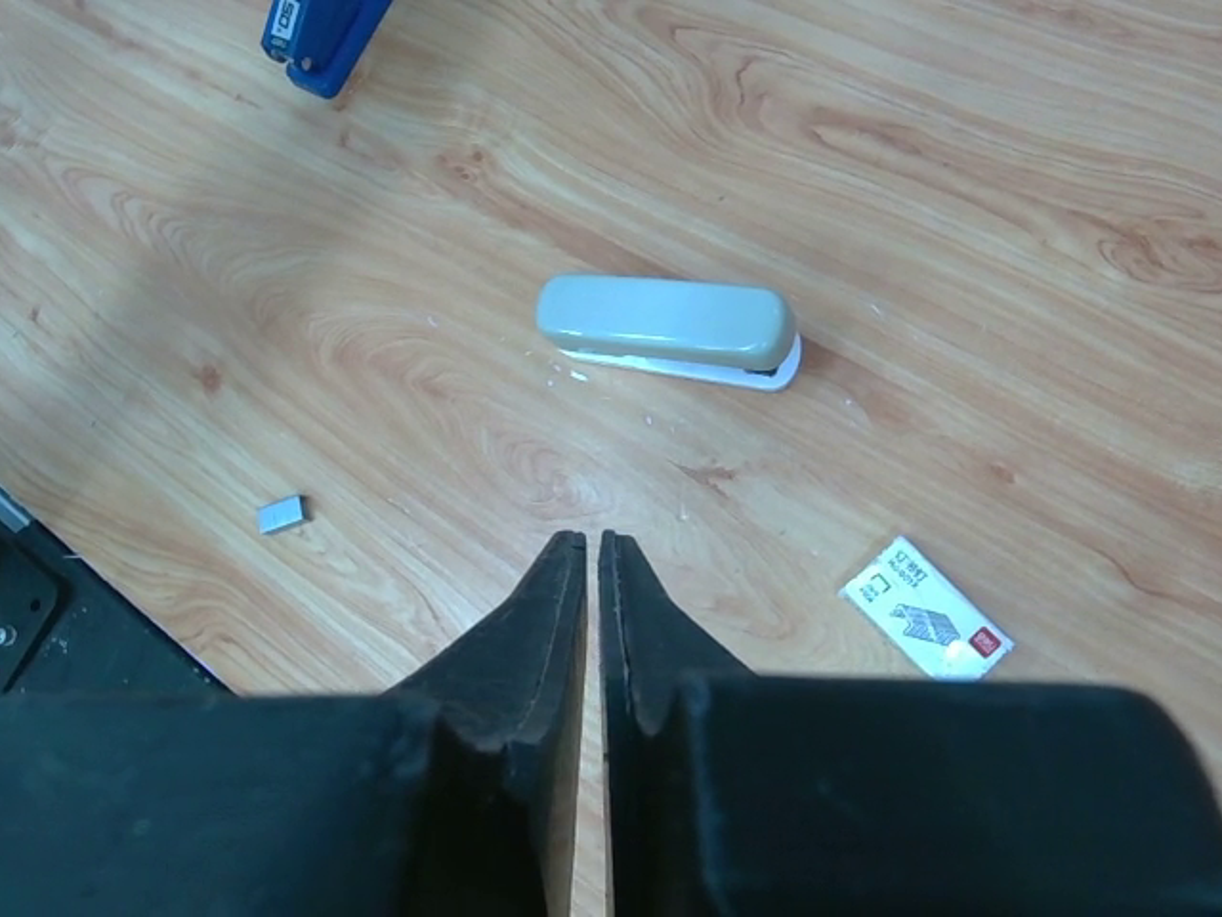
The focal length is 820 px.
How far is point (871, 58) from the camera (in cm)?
35.5
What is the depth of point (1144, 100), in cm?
32.2
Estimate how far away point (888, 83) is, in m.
0.351
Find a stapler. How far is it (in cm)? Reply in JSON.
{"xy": [686, 329], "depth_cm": 30.6}
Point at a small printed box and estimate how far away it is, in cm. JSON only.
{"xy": [905, 597], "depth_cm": 29.8}
